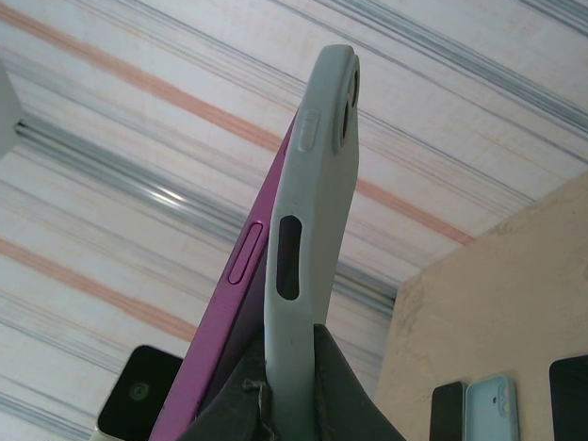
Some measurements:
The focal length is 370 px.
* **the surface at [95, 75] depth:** 25.4 in
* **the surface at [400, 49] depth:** 16.9 in
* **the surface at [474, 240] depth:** 25.2 in
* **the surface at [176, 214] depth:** 33.6 in
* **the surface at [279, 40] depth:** 18.7 in
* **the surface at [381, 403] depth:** 27.2 in
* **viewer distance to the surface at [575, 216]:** 17.8 in
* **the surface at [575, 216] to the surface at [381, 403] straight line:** 18.0 in
